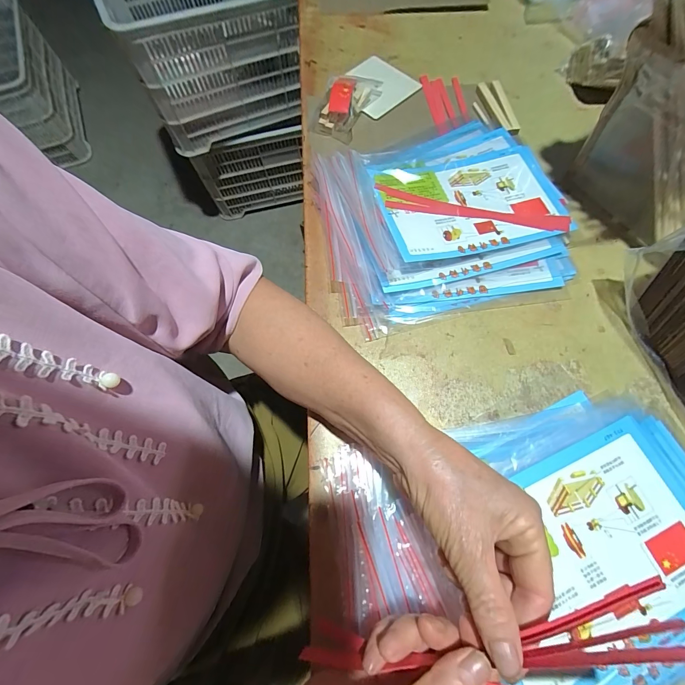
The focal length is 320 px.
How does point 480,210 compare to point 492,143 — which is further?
point 492,143

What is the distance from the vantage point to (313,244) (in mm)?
384

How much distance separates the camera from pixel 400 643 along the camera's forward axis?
0.606 ft

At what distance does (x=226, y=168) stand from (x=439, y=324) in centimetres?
112.1

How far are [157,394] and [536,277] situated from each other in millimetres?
390

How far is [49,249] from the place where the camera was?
0.615 ft

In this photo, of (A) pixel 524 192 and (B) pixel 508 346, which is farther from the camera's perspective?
(A) pixel 524 192

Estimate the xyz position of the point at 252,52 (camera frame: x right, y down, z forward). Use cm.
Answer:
(-25.2, -82.2, 91.8)

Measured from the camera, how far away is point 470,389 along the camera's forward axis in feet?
1.047

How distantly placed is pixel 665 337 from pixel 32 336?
493mm

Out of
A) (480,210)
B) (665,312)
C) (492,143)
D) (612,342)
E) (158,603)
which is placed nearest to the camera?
(158,603)

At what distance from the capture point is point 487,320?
13.53 inches

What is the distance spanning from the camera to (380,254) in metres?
0.342

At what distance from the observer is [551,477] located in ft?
0.915

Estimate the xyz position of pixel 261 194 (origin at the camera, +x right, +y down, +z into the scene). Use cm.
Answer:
(-31.8, -58.8, 129.0)

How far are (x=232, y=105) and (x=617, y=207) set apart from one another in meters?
1.034

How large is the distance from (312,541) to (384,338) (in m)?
0.198

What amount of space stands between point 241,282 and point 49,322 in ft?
0.489

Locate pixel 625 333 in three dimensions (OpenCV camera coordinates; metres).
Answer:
(0.297, -0.010, 0.330)

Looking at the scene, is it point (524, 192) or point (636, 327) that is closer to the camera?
point (636, 327)

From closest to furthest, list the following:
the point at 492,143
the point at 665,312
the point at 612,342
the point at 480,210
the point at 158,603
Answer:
the point at 158,603 < the point at 665,312 < the point at 612,342 < the point at 480,210 < the point at 492,143

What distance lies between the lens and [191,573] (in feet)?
0.888

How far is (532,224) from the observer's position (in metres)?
0.368
